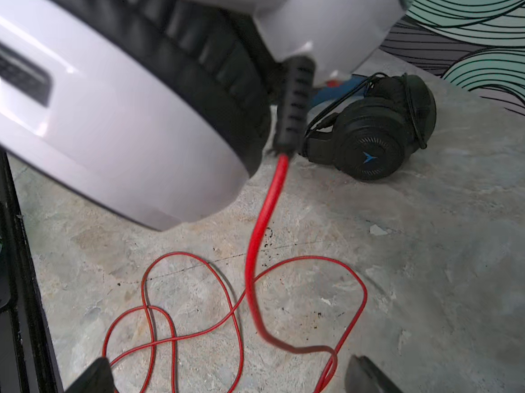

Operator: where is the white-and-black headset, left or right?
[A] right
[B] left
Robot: [B]
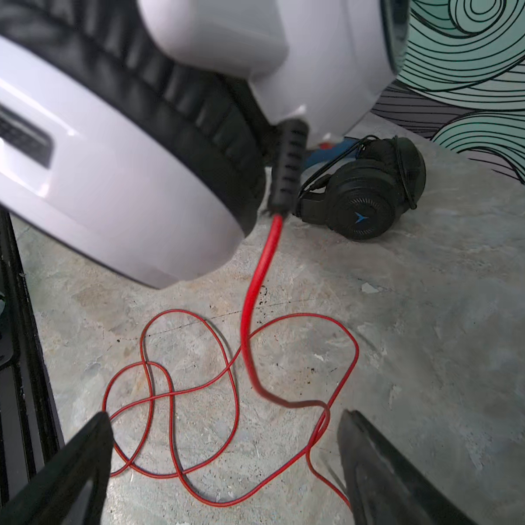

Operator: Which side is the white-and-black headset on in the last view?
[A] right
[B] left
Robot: [B]
